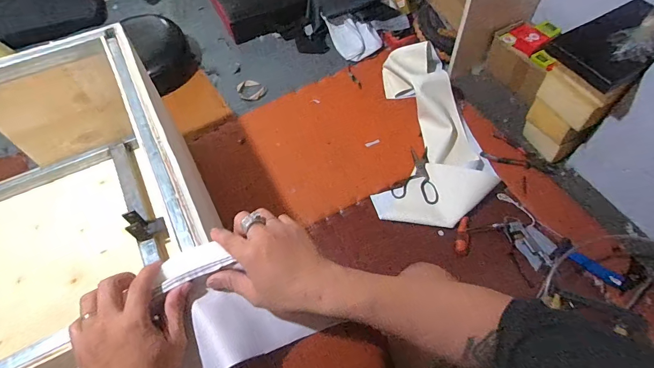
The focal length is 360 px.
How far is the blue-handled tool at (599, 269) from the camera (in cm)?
88.1
